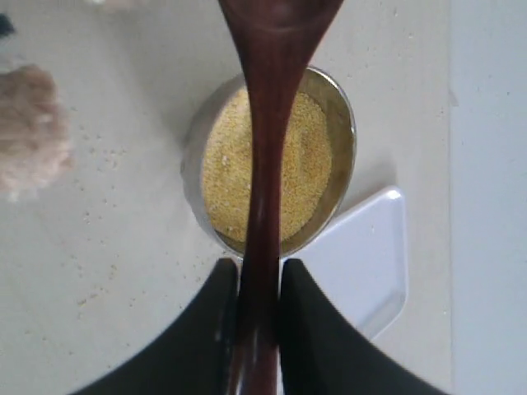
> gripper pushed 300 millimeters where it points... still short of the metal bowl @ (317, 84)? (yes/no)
no
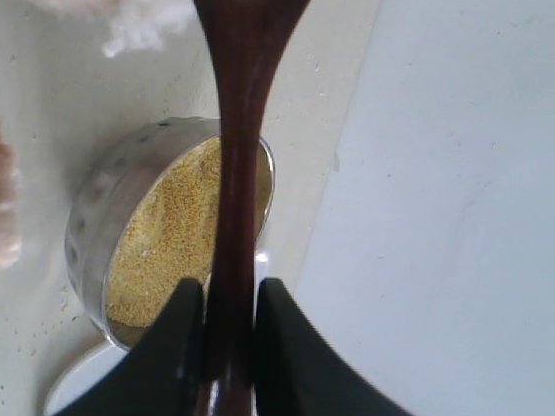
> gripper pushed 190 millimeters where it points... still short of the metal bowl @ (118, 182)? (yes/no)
no
